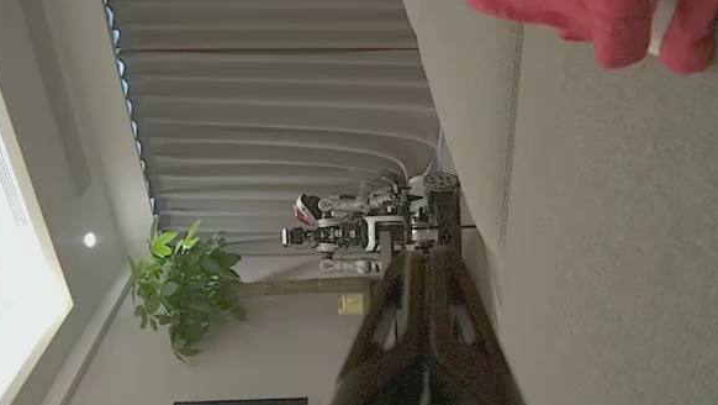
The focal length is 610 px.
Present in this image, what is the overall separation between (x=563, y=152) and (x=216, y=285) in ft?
12.002

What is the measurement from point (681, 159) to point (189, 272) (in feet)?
12.210

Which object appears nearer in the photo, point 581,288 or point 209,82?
point 581,288

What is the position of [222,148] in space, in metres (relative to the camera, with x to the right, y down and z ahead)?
(-0.866, -0.346, 4.038)

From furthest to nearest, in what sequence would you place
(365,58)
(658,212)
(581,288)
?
(365,58) > (581,288) > (658,212)

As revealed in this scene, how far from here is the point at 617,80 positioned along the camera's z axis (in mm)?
250

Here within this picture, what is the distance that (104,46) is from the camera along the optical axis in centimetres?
365.5

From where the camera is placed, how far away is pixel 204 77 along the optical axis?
3799mm

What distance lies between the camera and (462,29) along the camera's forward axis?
816mm

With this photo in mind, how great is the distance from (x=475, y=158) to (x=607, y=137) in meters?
0.523

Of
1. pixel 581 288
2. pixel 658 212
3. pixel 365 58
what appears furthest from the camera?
pixel 365 58

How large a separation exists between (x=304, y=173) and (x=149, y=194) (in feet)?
3.345

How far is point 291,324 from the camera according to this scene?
3.816 meters

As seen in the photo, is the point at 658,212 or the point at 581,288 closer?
the point at 658,212

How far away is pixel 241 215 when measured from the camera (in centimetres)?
429.8

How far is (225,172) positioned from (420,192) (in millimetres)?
1489

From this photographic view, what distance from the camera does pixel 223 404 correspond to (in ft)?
10.783

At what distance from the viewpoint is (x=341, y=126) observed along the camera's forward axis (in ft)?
13.025

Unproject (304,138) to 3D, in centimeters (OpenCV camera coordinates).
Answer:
(-34.8, -41.1, 401.8)

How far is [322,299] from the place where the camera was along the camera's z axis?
151.49 inches

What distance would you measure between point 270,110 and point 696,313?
382.2 cm

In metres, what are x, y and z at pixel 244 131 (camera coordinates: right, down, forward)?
(-0.718, -0.453, 3.985)
